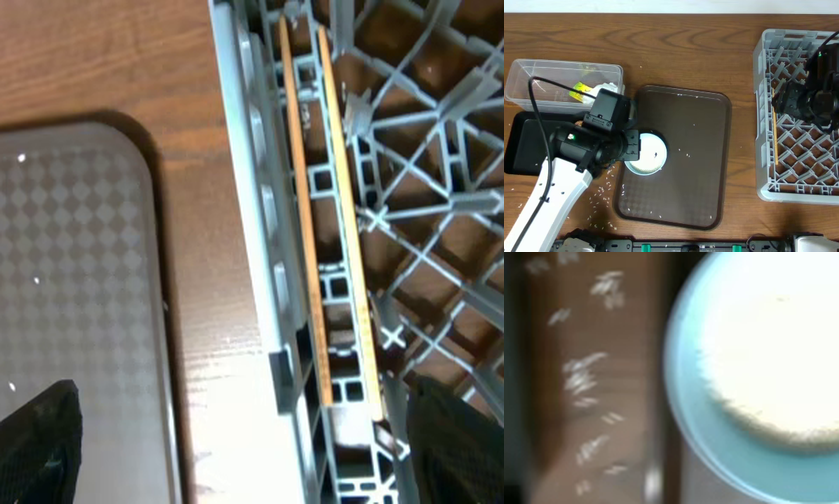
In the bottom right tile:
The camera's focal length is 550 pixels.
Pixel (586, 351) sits 10.5 inches from the camera.
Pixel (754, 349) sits 9.6 inches from the camera.
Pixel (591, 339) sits 10.5 inches from the camera.
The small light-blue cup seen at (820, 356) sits 9.5 inches from the camera.
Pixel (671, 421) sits 10.5 inches from the camera.
